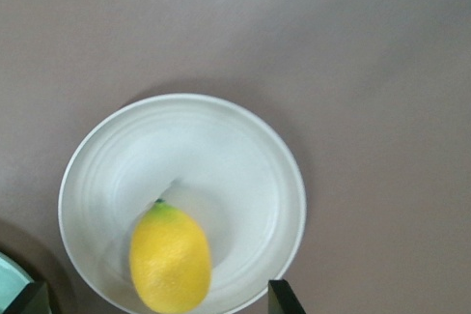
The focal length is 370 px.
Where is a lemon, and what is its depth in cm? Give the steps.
Pixel: (170, 257)
Endpoints: (128, 257), (210, 257)
Apparent size = 210 − 128 = 82 px
Actual size ≈ 6.4 cm
Depth = focal length × actual size / apparent size = 370 × 6.4 / 82 = 28.9 cm
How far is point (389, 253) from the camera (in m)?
0.344
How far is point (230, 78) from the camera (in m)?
0.304
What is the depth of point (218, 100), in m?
0.303
